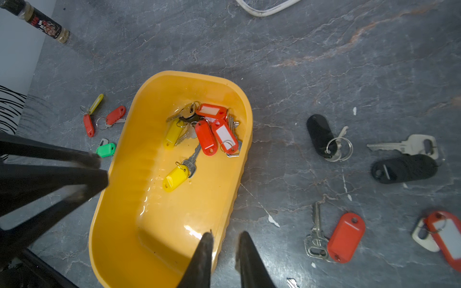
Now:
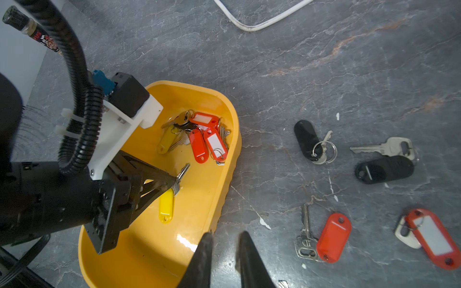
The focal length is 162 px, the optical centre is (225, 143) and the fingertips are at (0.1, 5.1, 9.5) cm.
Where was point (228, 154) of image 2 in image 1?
[242, 145]
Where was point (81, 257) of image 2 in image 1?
[91, 250]
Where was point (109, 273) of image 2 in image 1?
[118, 267]
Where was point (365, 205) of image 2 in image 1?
[380, 206]
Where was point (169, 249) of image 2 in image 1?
[181, 245]
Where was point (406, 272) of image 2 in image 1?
[422, 275]
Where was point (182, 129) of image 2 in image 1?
[188, 122]
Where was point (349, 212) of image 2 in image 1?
[364, 212]
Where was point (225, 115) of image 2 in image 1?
[235, 105]
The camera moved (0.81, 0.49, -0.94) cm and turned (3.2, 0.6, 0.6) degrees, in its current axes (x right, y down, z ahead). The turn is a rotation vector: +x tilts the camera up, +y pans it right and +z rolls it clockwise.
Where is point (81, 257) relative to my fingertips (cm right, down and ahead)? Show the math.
Match in image 1: (91, 250)
Lens distortion: small
Without the rotation = (91, 250) rotated by (-3.2, -0.6, -0.6) degrees = (84, 266)
Parallax in y = 266 - 257 = 9 px, too small to triangulate
Depth by eye: about 19.7 cm
Right of the camera: about -17.6 cm
Down from the camera: about 13.1 cm
From the fingertips = (right, down, depth) - fingertips = (-17.6, 13.1, 19.7) - (0.1, 5.1, 9.5) = (-17.7, 8.0, 10.2) cm
If I closed now, would that point be between the fingertips? no
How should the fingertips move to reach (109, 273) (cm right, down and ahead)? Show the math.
Match in image 1: (118, 267)
Lens distortion: small
Without the rotation = (118, 267) rotated by (-3.2, -0.6, -0.6) degrees = (112, 284)
Parallax in y = 284 - 273 = 11 px
Pixels from centre = 284 - 143 = 141 px
Depth = (focal length * move down - pixels from centre * move ahead) / parallax = (162 * 0.49 - 141 * (-0.94)) / 11 = (79.38 - (-132.54)) / 11 = 211.92 / 11 = 19.3 cm
Right of the camera: about -13.9 cm
Down from the camera: about 14.6 cm
From the fingertips = (right, down, depth) - fingertips = (-13.9, 14.6, 19.3) - (0.1, 5.1, 9.5) = (-14.0, 9.5, 9.8) cm
If I closed now, would that point be between the fingertips? no
